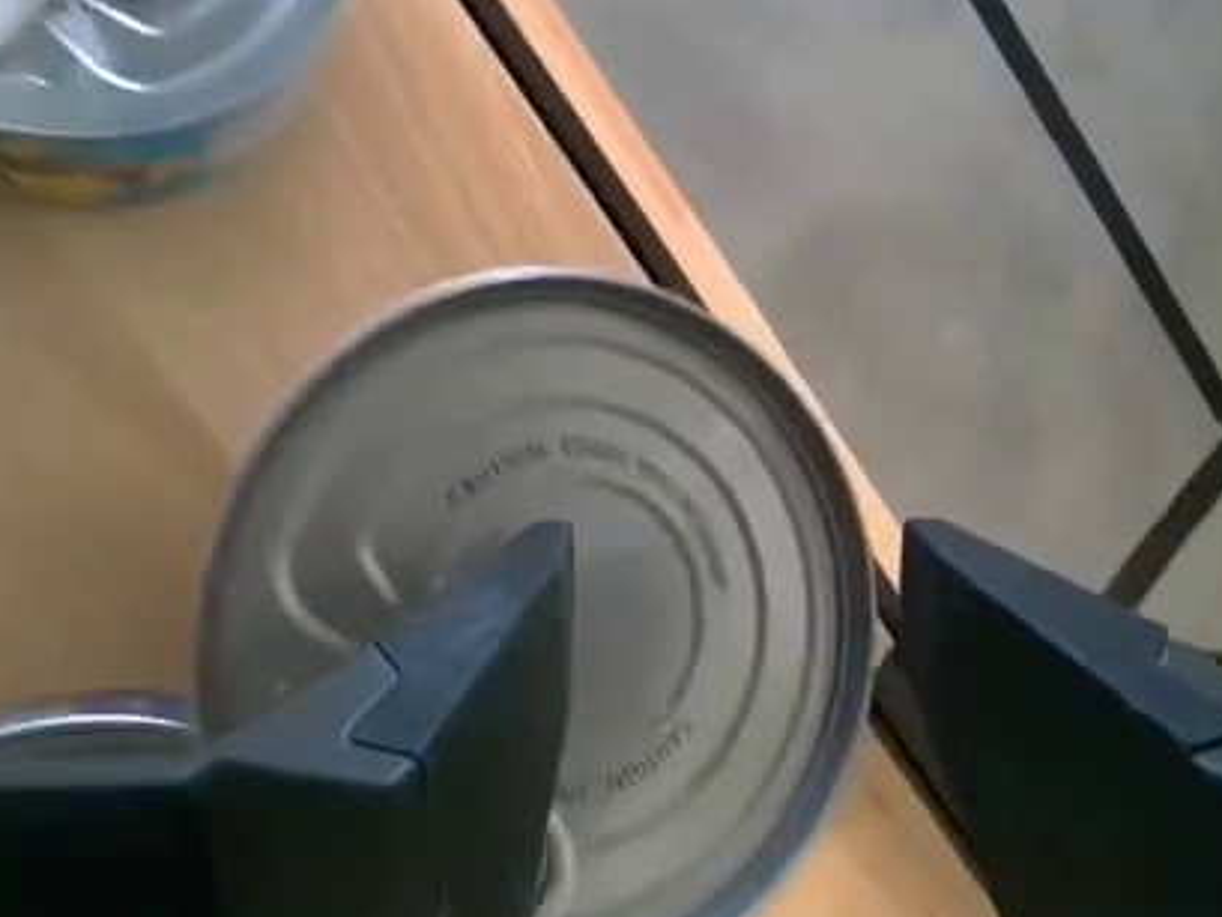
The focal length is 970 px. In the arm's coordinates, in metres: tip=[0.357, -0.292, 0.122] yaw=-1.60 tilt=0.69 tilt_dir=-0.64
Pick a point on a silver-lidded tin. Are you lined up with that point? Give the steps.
Silver-lidded tin: at (649, 572)
Spot straight below the gripper: (689, 562)
Offset right in the picture ≈ -0.005 m
Offset up in the picture ≈ -0.001 m
Picture right, in the arm's axes = (cos(yaw), sin(yaw)) = (cos(-1.60), sin(-1.60)) = (-0.029, -1.000)
Picture up, in the arm's axes = (-sin(yaw), cos(yaw)) = (1.000, -0.029)
Move = offset right · picture right + offset up · picture up = -0.005 · (-0.029, -1.000) + (-0.001) · (1.000, -0.029) = (-0.001, 0.005) m
Target = tip + move = (0.357, -0.292) + (-0.001, 0.005) = (0.356, -0.287) m
Length of the move = √((-0.001)² + 0.005²) = 0.005 m
Lined up (within 0.02 m)? 0.005 < 0.02, so yes
